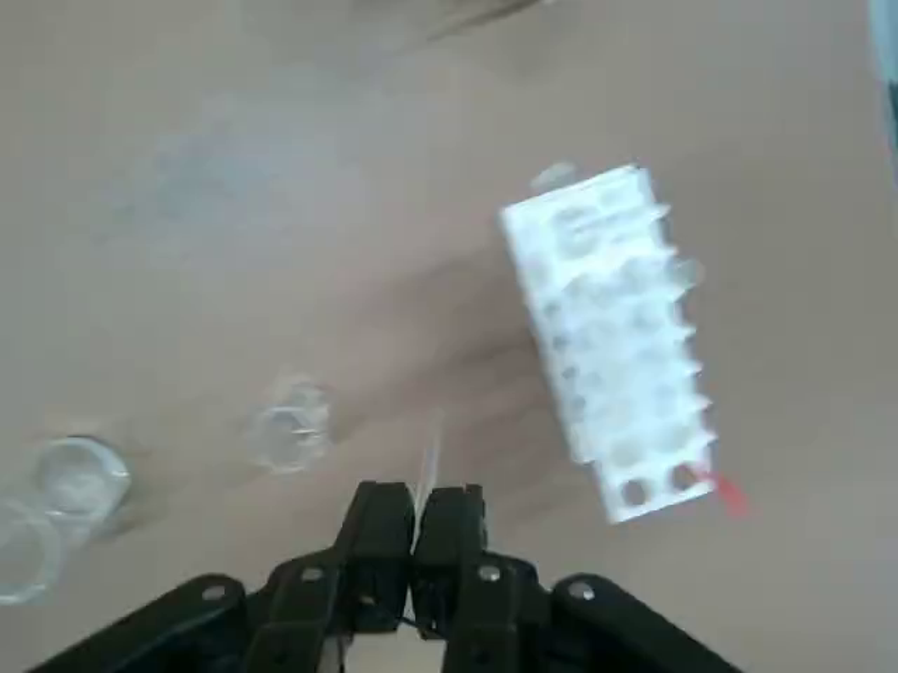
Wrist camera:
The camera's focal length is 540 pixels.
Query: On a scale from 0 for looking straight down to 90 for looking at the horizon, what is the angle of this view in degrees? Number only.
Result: 14
